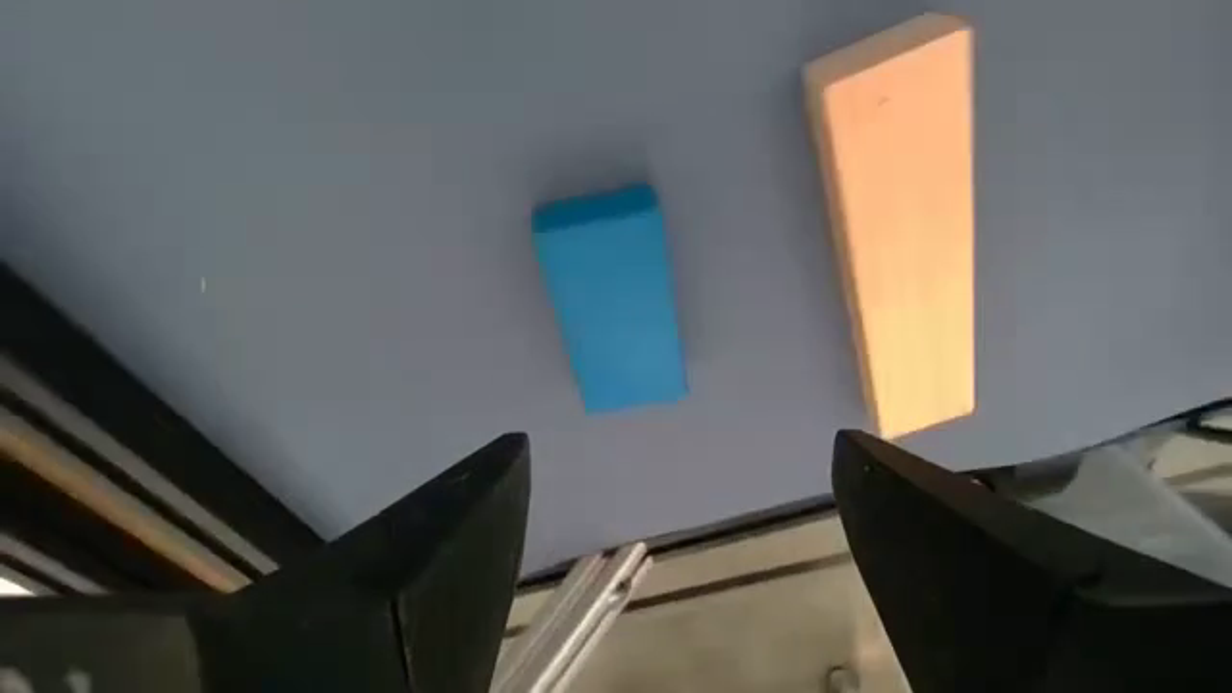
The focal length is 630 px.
If you cropped inward from the left edge of this photo, which would be cut off first, the tan bar or the blue block at x=613, y=297? The blue block.
Suppose the tan bar gets nudged to the right in the picture; would it end up more centred? No.
